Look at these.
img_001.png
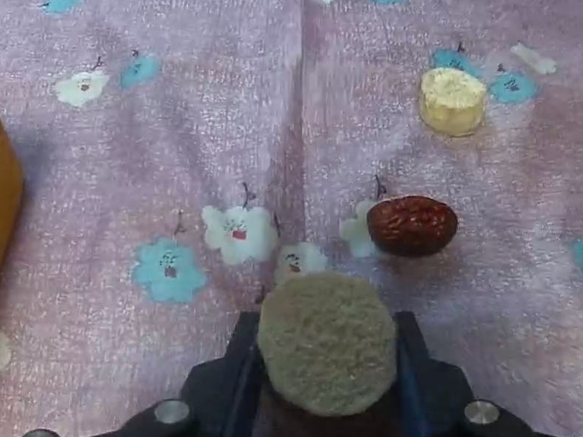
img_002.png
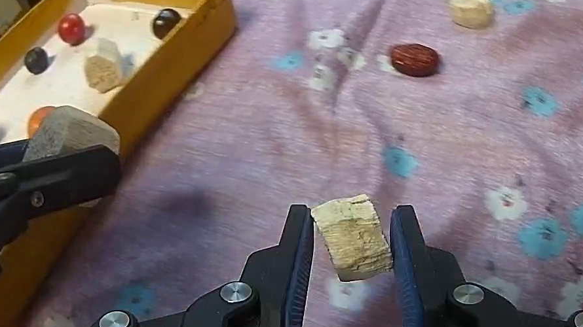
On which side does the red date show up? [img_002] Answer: right
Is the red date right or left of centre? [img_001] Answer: right
